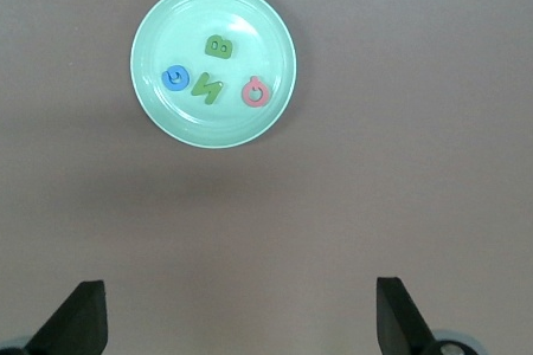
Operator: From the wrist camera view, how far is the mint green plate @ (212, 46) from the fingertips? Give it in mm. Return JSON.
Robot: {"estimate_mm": 433}
